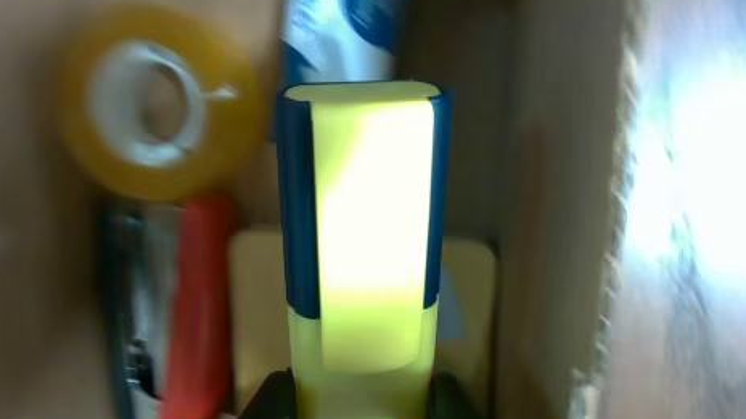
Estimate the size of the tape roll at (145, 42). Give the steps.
True size ≈ 5.7 cm
Edges: (84, 31), (228, 175)
Size in the image = sqrt((228 - 84)^2 + (175 - 31)^2) = 204 px
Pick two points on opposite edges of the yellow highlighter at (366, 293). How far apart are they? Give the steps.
True size ≈ 2.2 cm
Edges: (286, 293), (436, 293)
Size in the image = 436 - 286 = 150 px
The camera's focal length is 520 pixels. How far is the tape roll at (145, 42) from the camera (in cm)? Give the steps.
Distance from the camera = focal length * true size / size in the image = 520 * 5.7 / 204 = 14.5 cm
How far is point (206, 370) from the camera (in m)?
0.166
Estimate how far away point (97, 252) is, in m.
0.171
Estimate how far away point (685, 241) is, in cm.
15.3
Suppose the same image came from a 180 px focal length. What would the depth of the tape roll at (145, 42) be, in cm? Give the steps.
Distance from the camera = focal length * true size / size in the image = 180 * 5.7 / 204 = 5.0 cm
